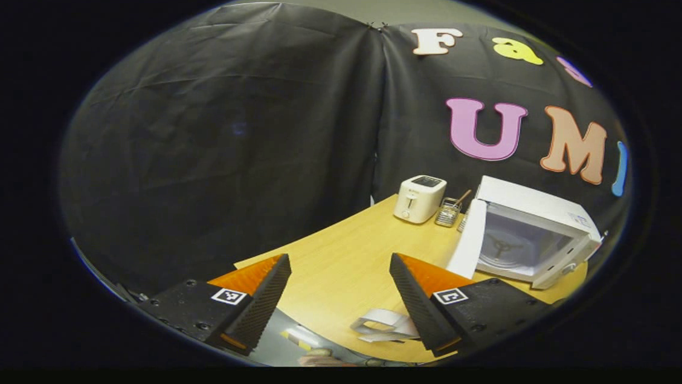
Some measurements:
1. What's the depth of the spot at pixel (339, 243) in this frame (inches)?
20.0 inches
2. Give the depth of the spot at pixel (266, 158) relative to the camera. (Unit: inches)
22.1 inches
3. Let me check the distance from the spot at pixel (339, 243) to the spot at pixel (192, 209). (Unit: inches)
17.8 inches
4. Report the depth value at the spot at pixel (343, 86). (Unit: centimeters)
61.6 centimeters
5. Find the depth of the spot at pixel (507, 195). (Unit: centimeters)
30.7 centimeters
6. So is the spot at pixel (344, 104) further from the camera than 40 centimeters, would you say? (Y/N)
Y
